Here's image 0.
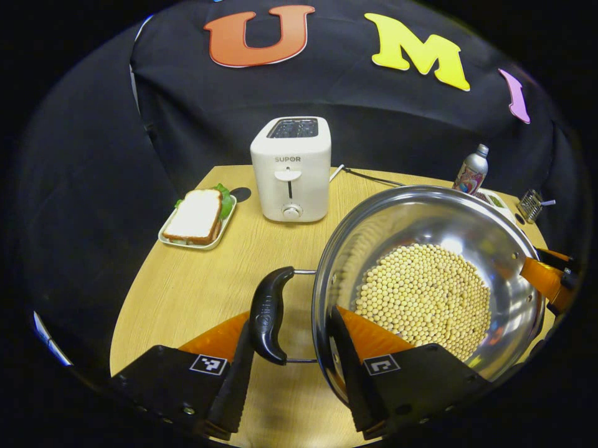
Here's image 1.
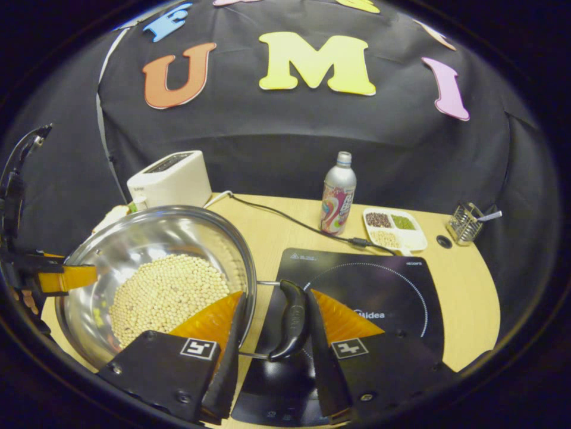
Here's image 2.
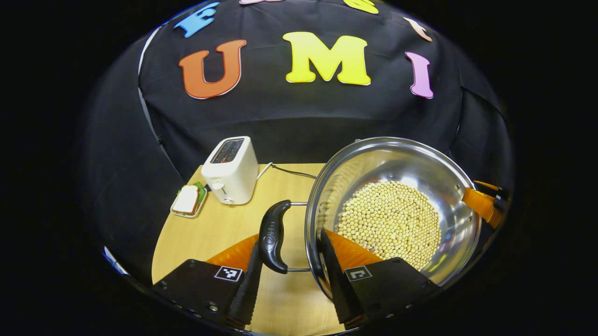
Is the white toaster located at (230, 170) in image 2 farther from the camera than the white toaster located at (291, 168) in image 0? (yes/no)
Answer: Yes.
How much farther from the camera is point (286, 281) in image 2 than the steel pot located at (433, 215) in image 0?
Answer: 65 millimeters.
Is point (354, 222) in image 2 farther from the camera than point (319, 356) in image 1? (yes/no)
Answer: Yes.
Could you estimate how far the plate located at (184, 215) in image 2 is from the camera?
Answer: 379 millimeters.
